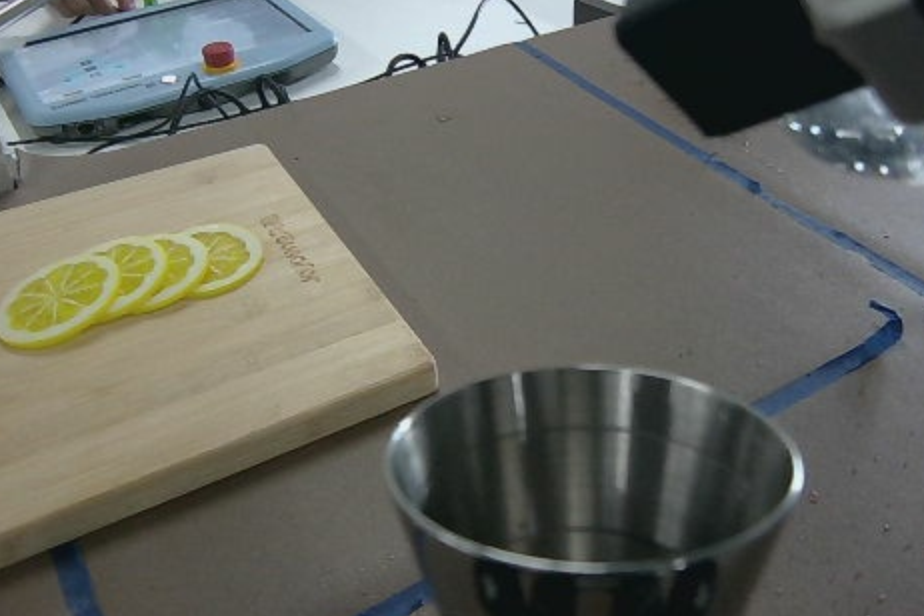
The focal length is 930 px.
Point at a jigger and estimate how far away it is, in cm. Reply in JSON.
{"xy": [595, 525], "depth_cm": 14.9}
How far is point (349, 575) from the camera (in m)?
0.336
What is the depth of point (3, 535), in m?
0.336
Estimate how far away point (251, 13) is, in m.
1.011
